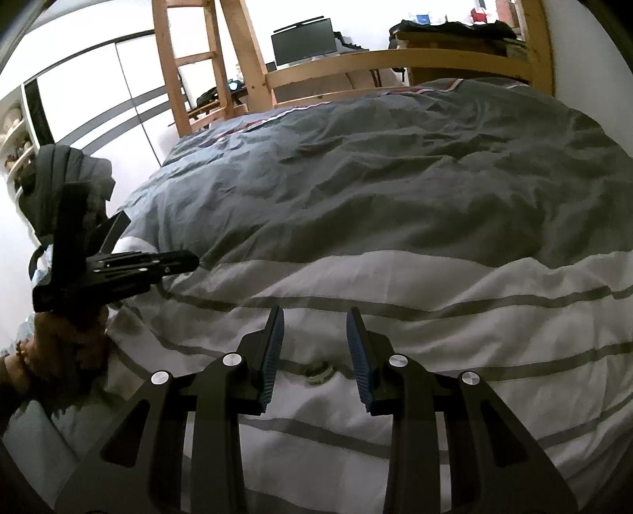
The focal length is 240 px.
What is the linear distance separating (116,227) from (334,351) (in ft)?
1.280

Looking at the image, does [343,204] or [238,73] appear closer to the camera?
[343,204]

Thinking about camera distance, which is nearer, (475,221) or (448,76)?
(475,221)

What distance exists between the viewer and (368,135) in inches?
14.09

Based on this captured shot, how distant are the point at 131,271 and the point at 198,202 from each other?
0.184 metres

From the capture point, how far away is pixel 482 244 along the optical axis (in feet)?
0.558

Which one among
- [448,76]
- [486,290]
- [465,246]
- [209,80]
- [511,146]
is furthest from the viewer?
[209,80]

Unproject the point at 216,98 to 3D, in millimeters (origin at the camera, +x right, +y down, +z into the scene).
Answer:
(-820, -1291, 1584)

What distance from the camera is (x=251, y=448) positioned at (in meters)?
0.117

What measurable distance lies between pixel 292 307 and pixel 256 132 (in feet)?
1.744

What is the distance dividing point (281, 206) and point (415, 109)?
0.316 m

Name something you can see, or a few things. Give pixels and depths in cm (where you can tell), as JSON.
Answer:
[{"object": "wardrobe", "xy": [99, 91]}, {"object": "duvet", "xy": [395, 198], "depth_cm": 21.0}, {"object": "ladder", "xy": [198, 70], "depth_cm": 187.4}, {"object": "monitor", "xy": [304, 41]}, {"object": "dark bag", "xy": [67, 174]}]

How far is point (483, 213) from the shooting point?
180mm

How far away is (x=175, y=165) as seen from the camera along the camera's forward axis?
0.605m

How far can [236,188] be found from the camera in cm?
35.8

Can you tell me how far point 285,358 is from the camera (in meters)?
0.163

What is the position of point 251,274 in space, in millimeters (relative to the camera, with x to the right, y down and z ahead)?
(-58, 17, 215)

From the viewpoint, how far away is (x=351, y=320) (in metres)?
0.117
